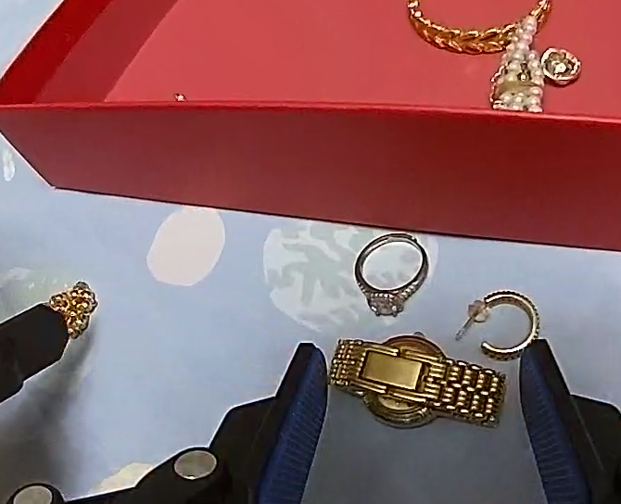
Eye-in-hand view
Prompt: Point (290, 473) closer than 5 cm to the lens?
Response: no

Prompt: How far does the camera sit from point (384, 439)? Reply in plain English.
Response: I'd estimate 13.2 cm.

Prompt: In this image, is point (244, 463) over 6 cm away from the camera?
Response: yes

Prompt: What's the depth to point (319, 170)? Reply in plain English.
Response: Looks like 14.6 cm.

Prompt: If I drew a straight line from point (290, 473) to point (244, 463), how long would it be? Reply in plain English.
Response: It comes to 0.9 cm.

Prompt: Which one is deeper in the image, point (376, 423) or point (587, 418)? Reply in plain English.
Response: Point (376, 423), by depth.

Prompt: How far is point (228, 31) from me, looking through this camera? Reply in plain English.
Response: About 23.9 cm.

